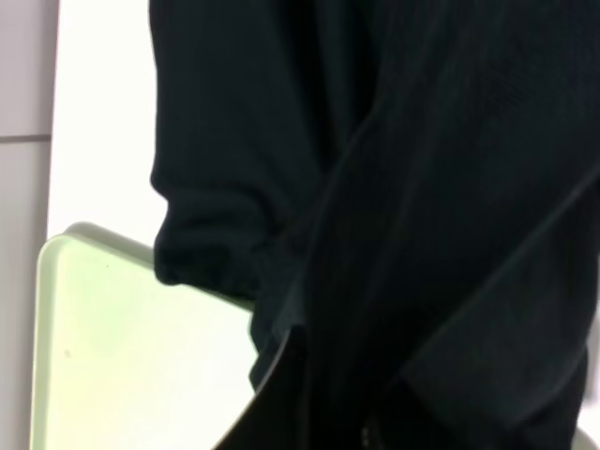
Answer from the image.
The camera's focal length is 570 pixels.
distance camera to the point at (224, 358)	377 mm
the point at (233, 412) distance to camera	381 mm
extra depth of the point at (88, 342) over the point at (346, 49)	170 mm
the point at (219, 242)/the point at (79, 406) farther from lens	the point at (79, 406)
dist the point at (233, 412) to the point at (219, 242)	119 mm
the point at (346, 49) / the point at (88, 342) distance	306 mm
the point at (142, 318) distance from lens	410 mm
